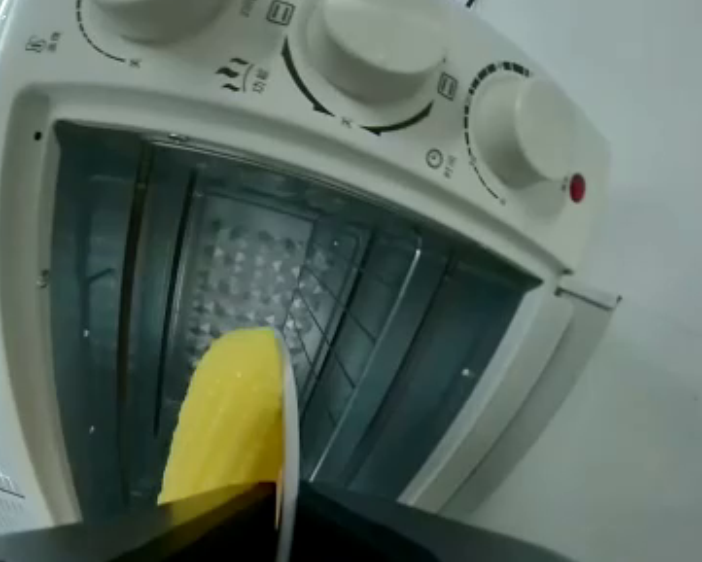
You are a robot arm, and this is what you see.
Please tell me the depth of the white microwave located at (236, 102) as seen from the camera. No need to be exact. 88 millimeters
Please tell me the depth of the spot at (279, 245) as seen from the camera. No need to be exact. 321 millimeters
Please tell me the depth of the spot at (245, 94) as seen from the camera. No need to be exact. 88 millimeters
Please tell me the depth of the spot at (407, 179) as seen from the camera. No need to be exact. 115 millimeters
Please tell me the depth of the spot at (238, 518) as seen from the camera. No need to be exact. 61 millimeters
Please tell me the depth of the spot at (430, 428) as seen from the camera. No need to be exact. 194 millimeters
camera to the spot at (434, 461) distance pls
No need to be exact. 182 millimeters
